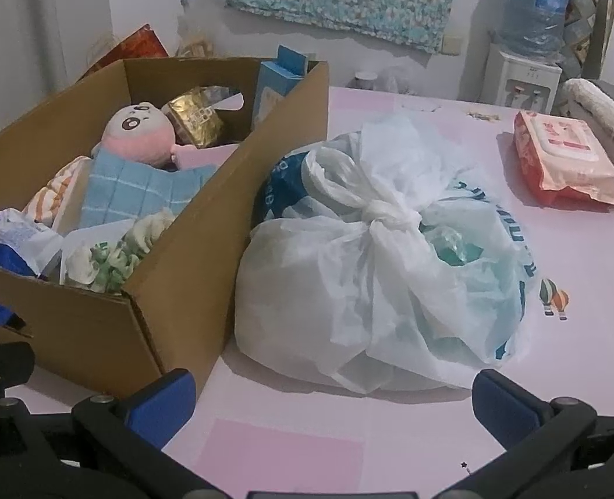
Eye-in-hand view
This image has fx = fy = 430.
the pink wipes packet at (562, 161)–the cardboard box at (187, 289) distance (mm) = 419
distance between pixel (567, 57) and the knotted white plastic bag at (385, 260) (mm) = 1731
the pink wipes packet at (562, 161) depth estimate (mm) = 426
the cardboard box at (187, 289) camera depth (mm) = 258
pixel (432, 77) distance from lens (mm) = 1810
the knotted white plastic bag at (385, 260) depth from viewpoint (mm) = 265
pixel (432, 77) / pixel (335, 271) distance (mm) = 1814
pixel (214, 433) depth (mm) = 268
